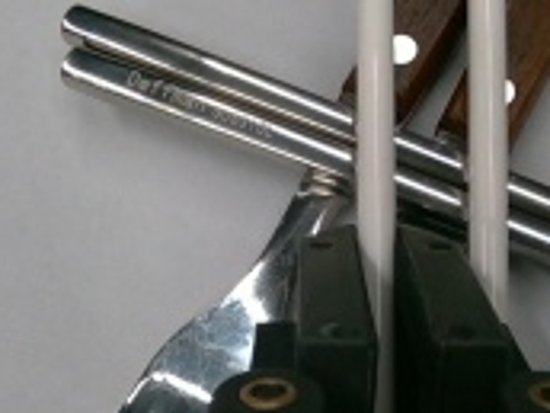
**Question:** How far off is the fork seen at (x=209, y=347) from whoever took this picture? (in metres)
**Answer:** Roughly 0.117 metres from the viewpoint.

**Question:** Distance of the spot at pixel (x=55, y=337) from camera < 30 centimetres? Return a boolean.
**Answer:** true

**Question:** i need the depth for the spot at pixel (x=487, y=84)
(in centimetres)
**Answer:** 9.4 centimetres, roughly.

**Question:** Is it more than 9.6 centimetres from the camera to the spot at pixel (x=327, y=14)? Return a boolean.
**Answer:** true

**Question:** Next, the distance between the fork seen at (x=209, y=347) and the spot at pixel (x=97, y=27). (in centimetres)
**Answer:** They're about 5.9 centimetres apart.

